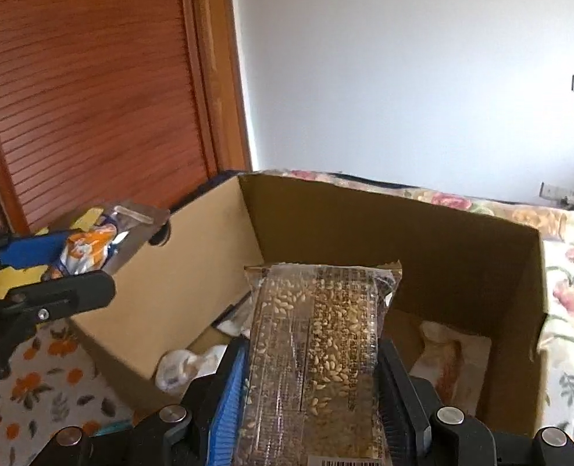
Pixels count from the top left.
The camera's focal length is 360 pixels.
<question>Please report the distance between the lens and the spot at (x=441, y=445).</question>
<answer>66 mm or so.</answer>
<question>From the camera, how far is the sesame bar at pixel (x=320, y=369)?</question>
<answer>102 mm or so.</answer>
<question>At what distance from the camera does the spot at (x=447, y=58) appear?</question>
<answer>Depth: 1498 mm.</answer>
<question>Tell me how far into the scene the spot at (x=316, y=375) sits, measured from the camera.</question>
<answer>I'd say 101 mm.</answer>
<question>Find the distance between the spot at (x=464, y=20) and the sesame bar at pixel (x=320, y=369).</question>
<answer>Somewhere around 1844 mm.</answer>
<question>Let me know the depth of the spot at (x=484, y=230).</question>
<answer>Close to 261 mm.</answer>
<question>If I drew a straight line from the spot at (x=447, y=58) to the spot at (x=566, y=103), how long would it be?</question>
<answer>Roughly 644 mm.</answer>
